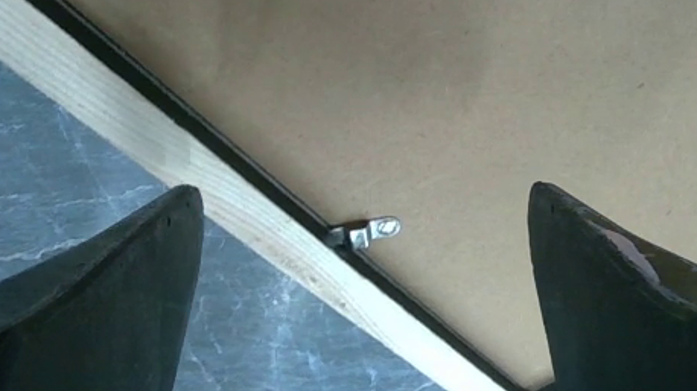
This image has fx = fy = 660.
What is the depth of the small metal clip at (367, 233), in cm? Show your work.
Actual size ≈ 2.3 cm
Endpoints: (326, 241), (401, 227)
Size in pixels = √((401 - 326)² + (241 - 227)²) = 76 px
Depth = focal length × actual size / size in pixels = 660 × 2.3 / 76 = 20.0 cm
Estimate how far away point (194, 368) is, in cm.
23.8
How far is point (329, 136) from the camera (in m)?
0.174
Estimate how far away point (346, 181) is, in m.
0.184
